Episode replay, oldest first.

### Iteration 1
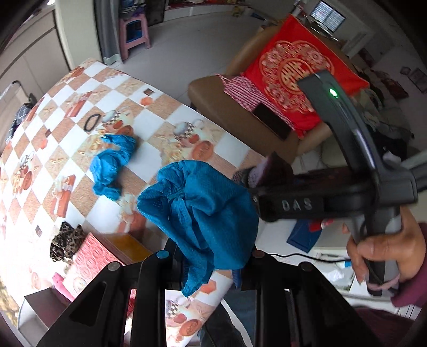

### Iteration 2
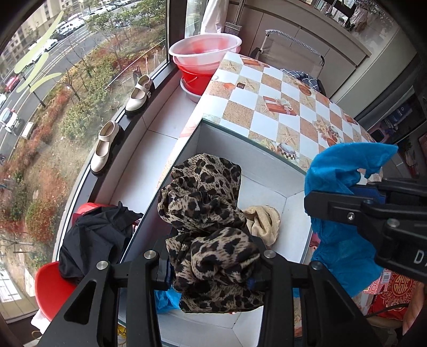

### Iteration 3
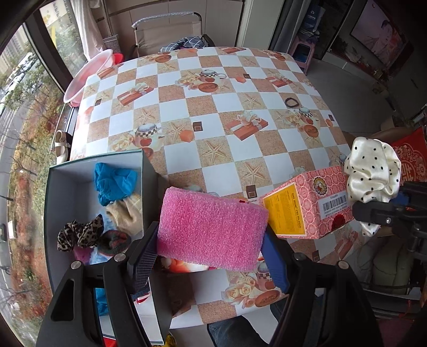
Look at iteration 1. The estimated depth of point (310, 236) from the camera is 0.927 m.
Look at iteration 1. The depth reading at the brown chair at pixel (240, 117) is 0.523 m.
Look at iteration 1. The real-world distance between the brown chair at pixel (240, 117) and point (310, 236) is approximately 0.930 m.
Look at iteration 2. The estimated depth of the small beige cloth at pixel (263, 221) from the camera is 0.216 m.
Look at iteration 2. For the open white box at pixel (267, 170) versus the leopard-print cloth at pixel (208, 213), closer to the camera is the leopard-print cloth.
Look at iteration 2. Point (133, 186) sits 0.807 m from the camera.
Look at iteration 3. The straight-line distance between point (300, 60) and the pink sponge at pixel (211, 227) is 1.871 m.
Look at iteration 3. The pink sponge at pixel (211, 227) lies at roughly 0.097 m from the camera.
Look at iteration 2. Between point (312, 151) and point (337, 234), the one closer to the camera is point (337, 234).
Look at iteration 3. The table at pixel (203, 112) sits 0.351 m from the camera.
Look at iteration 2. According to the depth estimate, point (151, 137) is 0.898 m from the camera.
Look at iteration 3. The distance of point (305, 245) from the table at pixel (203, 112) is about 0.365 m.
